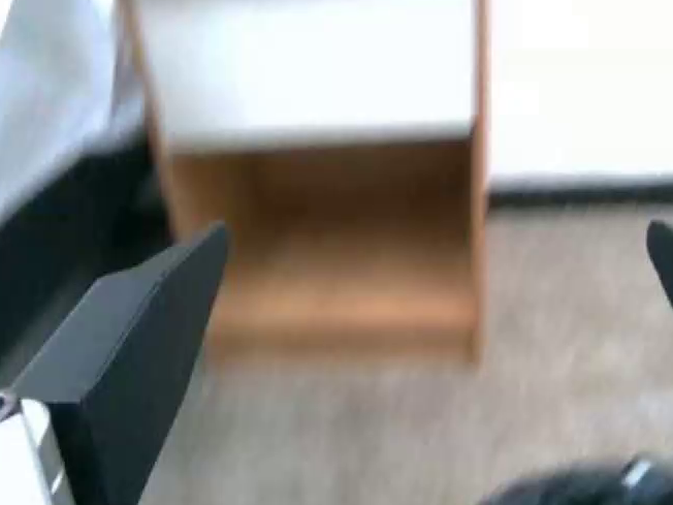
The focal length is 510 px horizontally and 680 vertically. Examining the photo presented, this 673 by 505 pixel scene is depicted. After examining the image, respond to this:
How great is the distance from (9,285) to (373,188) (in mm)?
549

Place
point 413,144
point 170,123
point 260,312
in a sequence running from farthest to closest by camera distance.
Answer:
point 413,144 > point 260,312 > point 170,123

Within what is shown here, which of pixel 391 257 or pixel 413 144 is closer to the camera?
pixel 391 257

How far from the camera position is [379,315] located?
69.9cm

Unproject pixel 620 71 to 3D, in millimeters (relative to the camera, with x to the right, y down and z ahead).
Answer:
(487, -232, 810)

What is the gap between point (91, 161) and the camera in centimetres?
61.4

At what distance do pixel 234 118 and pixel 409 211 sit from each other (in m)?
0.353

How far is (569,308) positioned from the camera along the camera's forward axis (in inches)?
29.21

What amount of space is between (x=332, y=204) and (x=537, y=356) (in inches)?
15.47

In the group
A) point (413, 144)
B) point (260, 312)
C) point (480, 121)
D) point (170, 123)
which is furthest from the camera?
point (413, 144)

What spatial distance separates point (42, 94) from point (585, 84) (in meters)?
0.788

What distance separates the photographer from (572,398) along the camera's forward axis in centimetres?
63.2

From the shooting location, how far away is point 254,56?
0.559 meters

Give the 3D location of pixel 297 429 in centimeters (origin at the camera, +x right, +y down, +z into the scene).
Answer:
(-4.8, 17.0, 66.9)

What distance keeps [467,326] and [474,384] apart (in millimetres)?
59

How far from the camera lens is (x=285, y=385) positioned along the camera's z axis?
72.1cm

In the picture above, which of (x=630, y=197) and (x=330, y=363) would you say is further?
(x=630, y=197)

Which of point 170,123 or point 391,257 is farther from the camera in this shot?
point 391,257

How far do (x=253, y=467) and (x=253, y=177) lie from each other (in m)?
0.387

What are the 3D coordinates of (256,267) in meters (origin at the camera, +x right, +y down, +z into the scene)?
(-0.121, 0.017, 0.802)

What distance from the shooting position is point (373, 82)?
1.799ft

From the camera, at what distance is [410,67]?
1.755 ft

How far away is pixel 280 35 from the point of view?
21.38 inches
